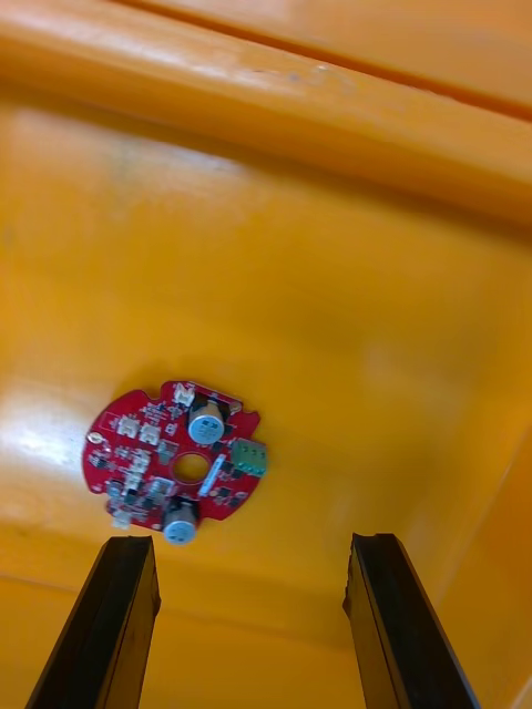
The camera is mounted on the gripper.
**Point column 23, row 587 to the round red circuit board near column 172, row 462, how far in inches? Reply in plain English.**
5.2 inches or so.

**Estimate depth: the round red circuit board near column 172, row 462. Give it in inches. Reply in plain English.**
8.7 inches, roughly.

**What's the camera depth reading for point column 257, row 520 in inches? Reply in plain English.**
I'd say 9.5 inches.

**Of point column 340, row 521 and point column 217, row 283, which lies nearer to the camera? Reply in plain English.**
Point column 217, row 283, I think.

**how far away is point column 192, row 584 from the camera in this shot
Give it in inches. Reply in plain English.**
The depth is 10.1 inches.

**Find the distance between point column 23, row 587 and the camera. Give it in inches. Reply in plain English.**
Estimated at 10.1 inches.

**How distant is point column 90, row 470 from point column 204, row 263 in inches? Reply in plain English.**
Around 4.7 inches, point to point.

